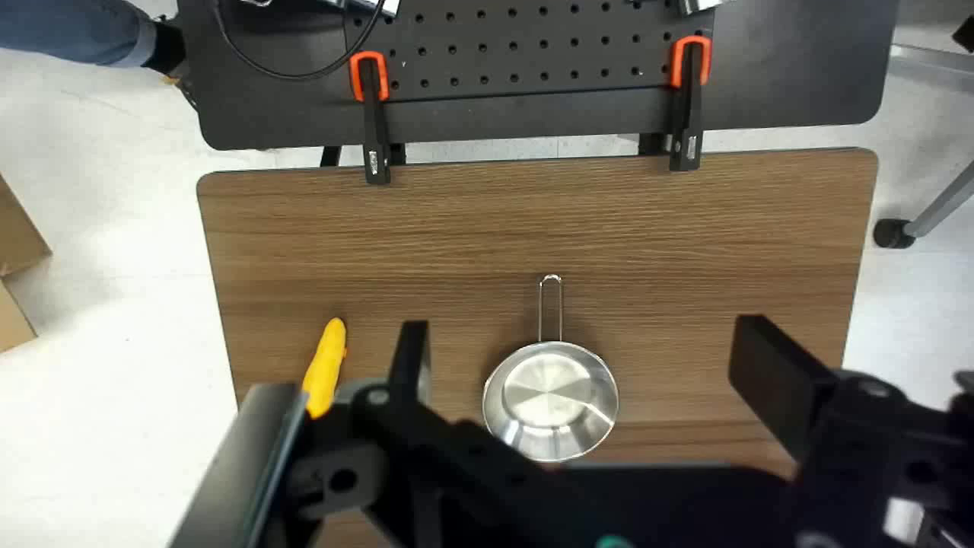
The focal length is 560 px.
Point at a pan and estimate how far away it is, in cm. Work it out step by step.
Pixel: (551, 399)
Edges: (514, 351), (620, 405)
Size in the image = √((620 - 514)² + (405 - 351)²) = 119 px
True size ≈ 11.7 cm
Distance = focal length × true size / size in the image = 560 × 11.7 / 119 = 55.1 cm
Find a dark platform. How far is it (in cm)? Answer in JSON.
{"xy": [798, 76], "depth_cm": 47.4}
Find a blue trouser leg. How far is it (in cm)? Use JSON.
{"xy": [72, 30], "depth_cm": 76.9}
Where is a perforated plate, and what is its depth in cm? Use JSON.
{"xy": [529, 62], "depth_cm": 46.7}
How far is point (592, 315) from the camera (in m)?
0.564
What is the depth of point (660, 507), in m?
0.084
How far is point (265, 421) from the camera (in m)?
0.104
